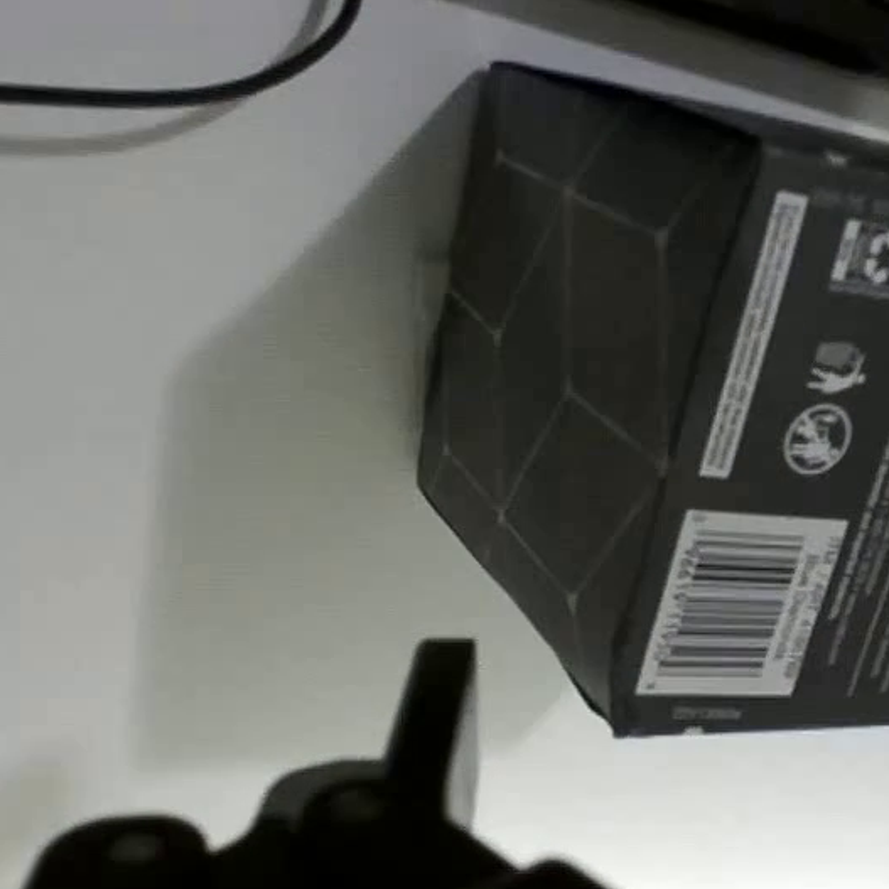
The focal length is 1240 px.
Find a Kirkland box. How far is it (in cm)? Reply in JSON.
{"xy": [803, 344], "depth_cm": 21.8}
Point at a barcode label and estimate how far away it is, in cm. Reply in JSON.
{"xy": [751, 560], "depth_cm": 23.8}
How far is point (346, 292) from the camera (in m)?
0.32
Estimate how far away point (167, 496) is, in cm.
32.6
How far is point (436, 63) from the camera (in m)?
0.30
